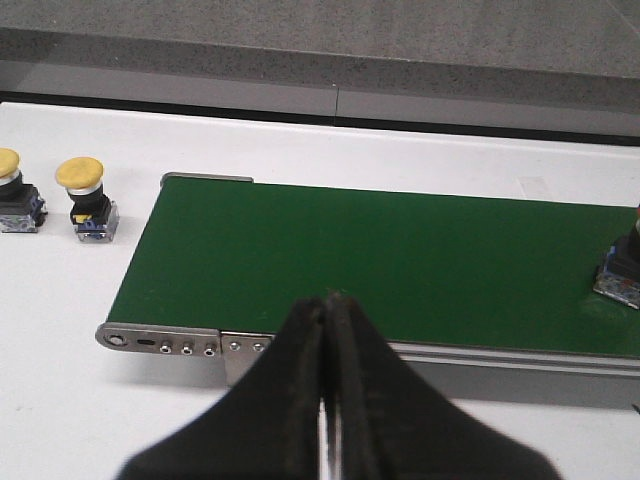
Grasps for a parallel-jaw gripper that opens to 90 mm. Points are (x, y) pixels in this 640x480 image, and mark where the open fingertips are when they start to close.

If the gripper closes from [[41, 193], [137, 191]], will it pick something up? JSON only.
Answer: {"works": true}

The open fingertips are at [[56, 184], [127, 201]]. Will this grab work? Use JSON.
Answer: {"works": true}

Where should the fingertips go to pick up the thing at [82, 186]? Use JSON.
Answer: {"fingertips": [[53, 207], [123, 187]]}

